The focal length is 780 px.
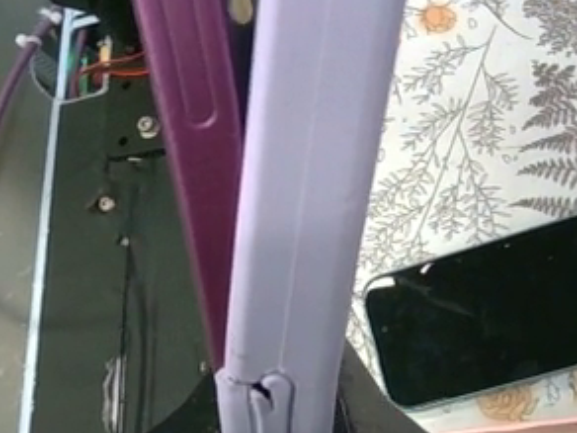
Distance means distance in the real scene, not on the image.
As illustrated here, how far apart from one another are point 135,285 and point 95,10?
0.160 metres

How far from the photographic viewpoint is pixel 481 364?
364 mm

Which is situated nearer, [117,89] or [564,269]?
[564,269]

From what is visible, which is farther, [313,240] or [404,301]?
[404,301]

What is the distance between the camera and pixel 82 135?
1.669 ft

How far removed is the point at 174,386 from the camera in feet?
1.393

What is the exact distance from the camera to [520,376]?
14.02 inches

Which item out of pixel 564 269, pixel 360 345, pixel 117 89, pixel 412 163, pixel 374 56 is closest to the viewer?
pixel 374 56

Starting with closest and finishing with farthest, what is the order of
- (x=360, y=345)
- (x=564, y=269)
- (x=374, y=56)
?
(x=374, y=56), (x=564, y=269), (x=360, y=345)

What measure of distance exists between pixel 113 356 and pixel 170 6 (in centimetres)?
40.2

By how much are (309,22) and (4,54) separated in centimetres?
55.5

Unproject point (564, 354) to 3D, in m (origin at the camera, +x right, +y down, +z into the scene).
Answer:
(0.127, 0.064, 0.353)

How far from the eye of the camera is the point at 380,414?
0.329 ft

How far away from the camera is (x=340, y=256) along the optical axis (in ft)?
0.238

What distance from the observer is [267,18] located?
62 mm

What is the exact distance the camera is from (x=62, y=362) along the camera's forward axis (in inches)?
17.83

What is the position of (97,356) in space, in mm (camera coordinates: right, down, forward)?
(-111, 82, 447)

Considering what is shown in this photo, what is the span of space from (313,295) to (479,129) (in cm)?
36.1

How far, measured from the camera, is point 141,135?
48.5 centimetres

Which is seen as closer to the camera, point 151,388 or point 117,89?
point 151,388

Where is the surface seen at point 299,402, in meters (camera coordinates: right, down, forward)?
(0.001, 0.020, 0.081)

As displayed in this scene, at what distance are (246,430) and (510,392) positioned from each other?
307 mm

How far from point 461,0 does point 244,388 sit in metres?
0.408
